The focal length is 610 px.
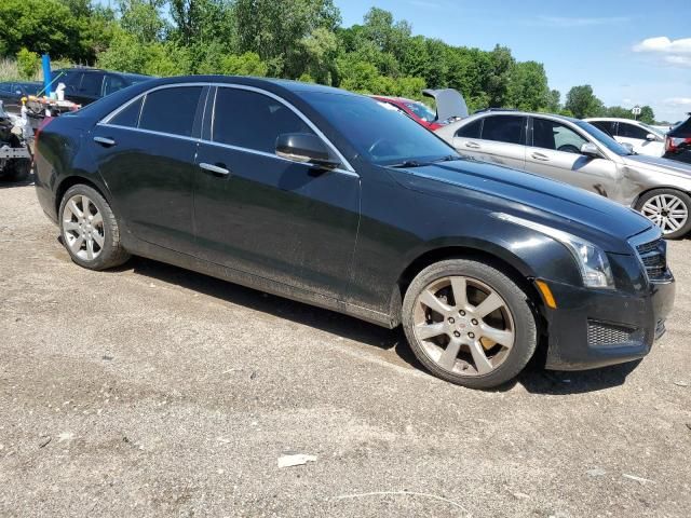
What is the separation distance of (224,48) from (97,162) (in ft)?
153

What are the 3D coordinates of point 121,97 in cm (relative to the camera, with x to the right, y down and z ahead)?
(-183, -132, 494)

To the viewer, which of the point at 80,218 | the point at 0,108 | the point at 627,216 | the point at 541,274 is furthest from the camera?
the point at 0,108

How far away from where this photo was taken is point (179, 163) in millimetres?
4410

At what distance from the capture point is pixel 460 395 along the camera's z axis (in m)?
3.50

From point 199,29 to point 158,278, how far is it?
59507 millimetres

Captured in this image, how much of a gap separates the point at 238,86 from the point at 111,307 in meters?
1.86

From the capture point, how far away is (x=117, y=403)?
10.3ft

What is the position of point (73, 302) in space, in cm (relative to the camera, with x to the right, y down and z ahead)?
(-202, 32, 450)

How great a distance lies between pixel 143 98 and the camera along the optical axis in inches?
189

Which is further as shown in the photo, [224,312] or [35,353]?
[224,312]

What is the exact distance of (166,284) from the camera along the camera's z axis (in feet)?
16.6

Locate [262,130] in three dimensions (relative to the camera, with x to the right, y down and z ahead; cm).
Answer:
(-57, -89, 418)

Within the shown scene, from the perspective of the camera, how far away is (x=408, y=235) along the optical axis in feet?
11.7

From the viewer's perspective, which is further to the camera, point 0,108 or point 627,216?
point 0,108

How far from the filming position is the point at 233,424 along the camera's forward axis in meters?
3.02

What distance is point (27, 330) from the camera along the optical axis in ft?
13.0

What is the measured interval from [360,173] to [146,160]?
5.97 feet

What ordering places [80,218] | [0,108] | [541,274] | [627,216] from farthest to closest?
[0,108]
[80,218]
[627,216]
[541,274]

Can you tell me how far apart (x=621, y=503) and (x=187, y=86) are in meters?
3.92

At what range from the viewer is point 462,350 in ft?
11.8

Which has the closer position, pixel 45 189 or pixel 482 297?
pixel 482 297

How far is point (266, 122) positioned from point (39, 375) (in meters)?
2.13
